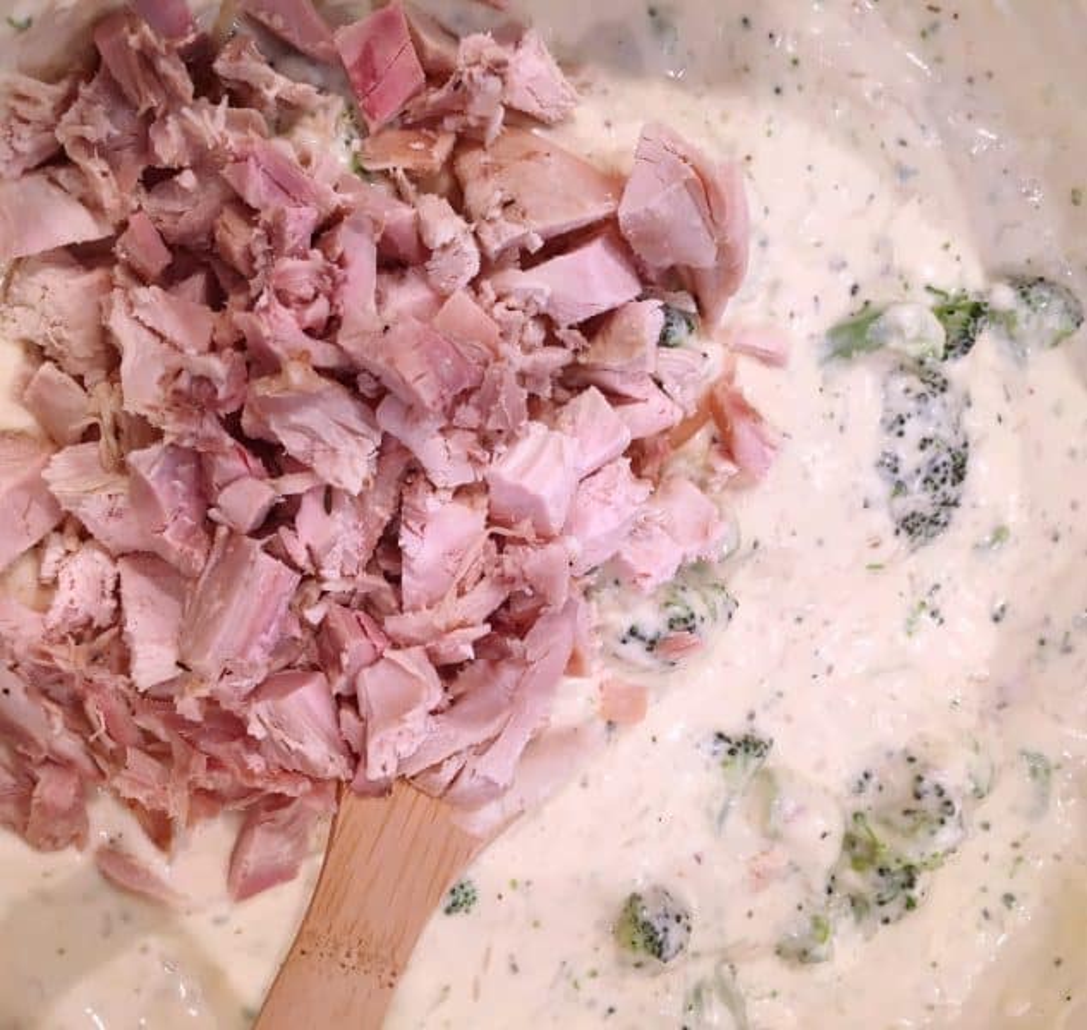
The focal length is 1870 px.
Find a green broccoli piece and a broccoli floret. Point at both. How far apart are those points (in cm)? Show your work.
Green broccoli piece: at (923, 450), depth ≈ 34.1 cm
Broccoli floret: at (904, 830), depth ≈ 35.7 cm
Difference in the image plane ≈ 7.2 cm
Depth difference = 35.7 - 34.1 = 1.6 cm
Distance = sqrt(difference in the image plane^2 + depth difference^2) = sqrt(7.2^2 + 1.6^2) = 7.4 cm
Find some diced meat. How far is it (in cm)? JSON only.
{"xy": [687, 217], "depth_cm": 30.4}
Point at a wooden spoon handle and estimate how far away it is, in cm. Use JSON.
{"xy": [368, 910], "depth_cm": 31.8}
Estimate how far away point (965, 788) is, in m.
0.359
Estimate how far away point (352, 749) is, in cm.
30.6
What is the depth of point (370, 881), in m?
0.317
